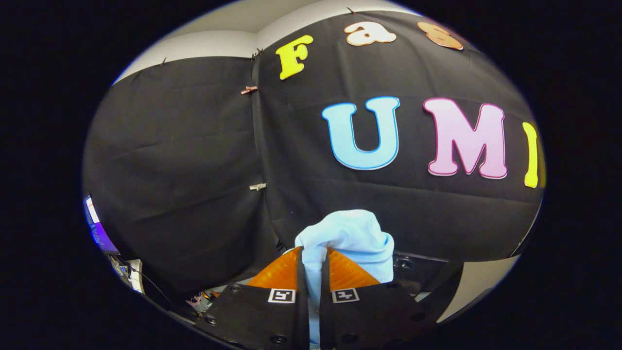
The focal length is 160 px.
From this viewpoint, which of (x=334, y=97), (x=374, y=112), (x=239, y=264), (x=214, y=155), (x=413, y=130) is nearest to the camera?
(x=413, y=130)

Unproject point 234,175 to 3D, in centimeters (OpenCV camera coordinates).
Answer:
(-46.3, -3.8, 82.4)

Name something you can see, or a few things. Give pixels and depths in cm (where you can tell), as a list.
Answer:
- black cloth wall (184, 160): 59.4 cm
- lit screen (97, 228)

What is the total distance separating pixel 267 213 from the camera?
101.9 cm

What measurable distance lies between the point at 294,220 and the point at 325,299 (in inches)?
37.51

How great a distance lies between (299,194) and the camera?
0.880m

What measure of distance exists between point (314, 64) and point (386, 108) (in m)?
0.455

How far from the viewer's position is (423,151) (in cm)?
45.9

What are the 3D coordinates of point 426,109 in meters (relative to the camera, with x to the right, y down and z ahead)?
(0.384, -0.287, 0.395)

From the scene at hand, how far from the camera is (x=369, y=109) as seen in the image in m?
0.531

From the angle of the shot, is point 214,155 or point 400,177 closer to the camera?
point 400,177

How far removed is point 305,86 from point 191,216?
0.972m

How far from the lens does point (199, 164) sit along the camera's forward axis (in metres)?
0.663

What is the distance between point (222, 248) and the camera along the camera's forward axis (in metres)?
0.779

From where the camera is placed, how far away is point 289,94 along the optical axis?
73.0 centimetres

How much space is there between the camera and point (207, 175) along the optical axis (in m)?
0.702

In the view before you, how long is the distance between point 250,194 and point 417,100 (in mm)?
1002

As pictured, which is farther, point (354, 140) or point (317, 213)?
point (317, 213)
